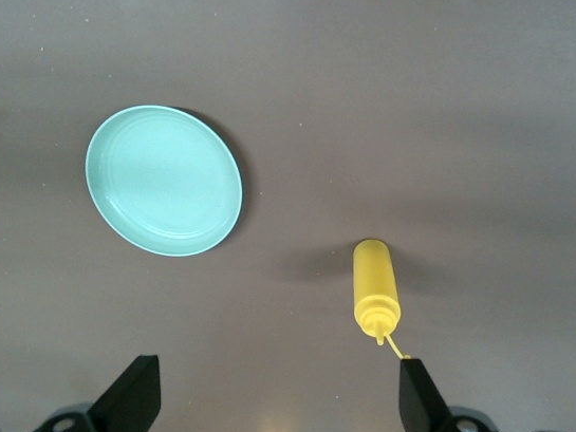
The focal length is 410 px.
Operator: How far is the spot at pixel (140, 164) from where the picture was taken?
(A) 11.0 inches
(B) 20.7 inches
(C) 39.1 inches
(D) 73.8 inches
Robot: (B)
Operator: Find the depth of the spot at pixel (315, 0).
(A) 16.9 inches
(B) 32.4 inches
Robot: (A)
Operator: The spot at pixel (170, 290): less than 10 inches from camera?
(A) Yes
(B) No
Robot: (B)
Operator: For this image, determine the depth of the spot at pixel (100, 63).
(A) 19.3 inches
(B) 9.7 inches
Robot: (A)
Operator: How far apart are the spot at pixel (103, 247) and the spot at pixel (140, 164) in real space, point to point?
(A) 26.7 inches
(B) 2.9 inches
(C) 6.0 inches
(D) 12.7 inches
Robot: (C)
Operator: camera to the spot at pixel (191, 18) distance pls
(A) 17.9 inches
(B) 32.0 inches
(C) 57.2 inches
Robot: (A)
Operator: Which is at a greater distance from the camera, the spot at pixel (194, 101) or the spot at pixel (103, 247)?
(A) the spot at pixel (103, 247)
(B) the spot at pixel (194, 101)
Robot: (A)
